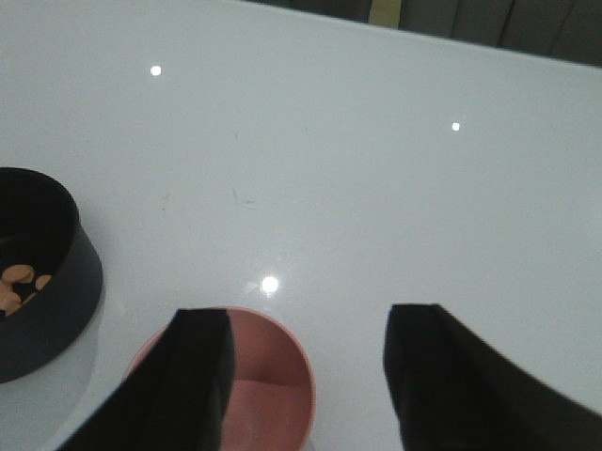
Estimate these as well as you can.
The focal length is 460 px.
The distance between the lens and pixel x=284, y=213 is 0.49 metres.
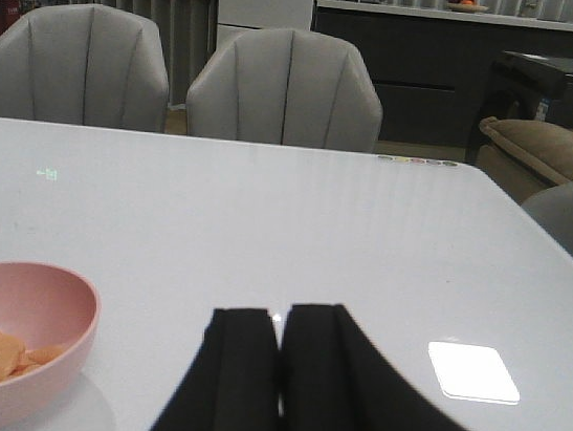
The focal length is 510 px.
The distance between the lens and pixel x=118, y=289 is 0.46 metres.
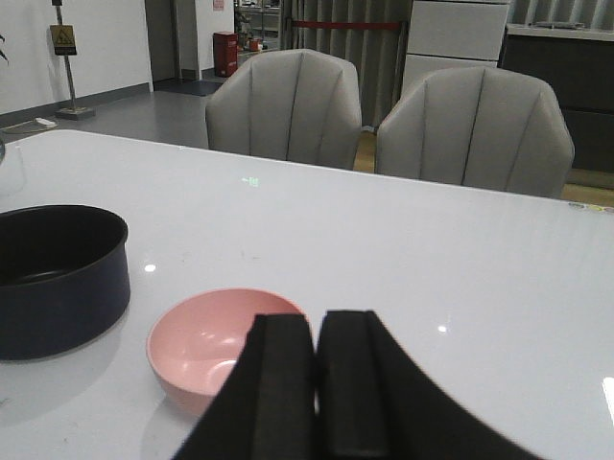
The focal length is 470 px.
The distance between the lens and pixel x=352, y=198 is 0.82 metres.
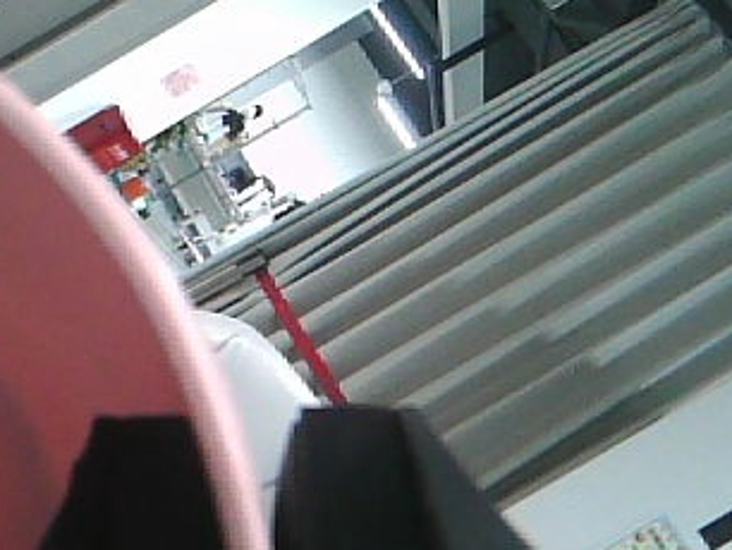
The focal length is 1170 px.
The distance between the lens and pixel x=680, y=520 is 2.78 metres.
